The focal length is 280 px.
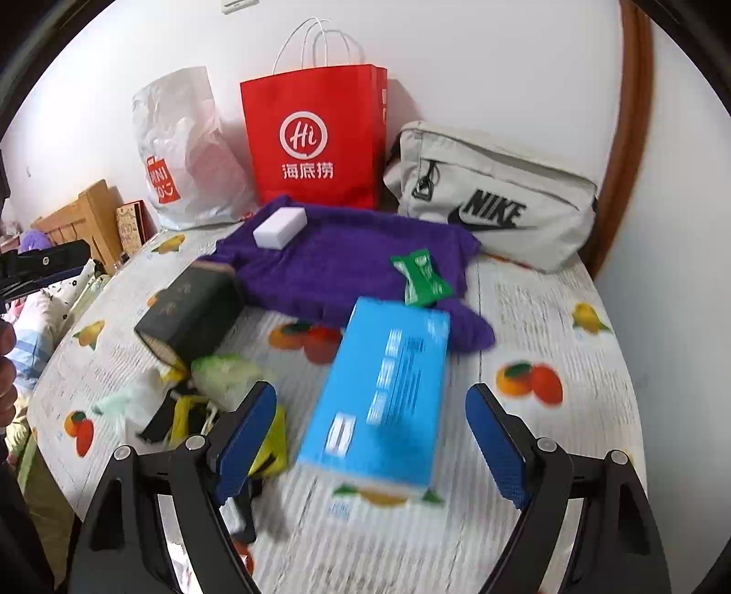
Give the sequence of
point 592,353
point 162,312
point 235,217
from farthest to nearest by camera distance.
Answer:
1. point 235,217
2. point 592,353
3. point 162,312

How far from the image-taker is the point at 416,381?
7.71 inches

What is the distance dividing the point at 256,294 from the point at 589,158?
0.661 meters

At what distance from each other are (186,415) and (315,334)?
0.527 feet

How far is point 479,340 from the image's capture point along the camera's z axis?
279mm

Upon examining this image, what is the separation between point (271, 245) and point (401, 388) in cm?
30.4

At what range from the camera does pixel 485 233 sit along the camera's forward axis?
0.381 meters

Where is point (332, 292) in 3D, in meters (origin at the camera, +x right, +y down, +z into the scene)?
(-0.047, -0.021, 0.336)

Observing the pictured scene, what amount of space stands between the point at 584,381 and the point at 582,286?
7.95 inches

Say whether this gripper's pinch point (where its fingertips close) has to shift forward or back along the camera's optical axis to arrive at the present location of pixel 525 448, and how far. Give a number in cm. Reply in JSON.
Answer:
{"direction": "back", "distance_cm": 6.2}

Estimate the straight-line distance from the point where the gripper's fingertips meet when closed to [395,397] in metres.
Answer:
0.063

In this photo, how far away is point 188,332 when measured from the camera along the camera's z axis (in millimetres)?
232

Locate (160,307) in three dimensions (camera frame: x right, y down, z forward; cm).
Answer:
(-22.7, -0.3, 24.1)

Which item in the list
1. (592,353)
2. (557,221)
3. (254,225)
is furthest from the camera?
(254,225)

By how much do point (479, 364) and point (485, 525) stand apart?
16.1cm

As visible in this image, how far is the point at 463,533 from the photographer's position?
158mm

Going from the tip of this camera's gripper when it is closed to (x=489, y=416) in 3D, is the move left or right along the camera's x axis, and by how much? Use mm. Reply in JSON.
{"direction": "right", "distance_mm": 41}

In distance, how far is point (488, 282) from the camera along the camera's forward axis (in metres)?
0.365

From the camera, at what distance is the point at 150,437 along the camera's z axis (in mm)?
177

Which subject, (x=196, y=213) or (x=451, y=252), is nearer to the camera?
(x=451, y=252)

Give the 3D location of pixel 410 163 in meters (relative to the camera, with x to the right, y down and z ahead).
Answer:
(0.061, -0.229, 0.394)

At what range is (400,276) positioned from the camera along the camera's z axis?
0.360 meters

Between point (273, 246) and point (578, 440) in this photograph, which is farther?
point (273, 246)

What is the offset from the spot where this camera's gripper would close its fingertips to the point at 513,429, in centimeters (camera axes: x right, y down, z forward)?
(4.5, 0.2, -5.2)

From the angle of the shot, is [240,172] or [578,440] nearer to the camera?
[578,440]

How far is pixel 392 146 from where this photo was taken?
17.77 inches

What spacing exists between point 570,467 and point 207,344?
31.1cm
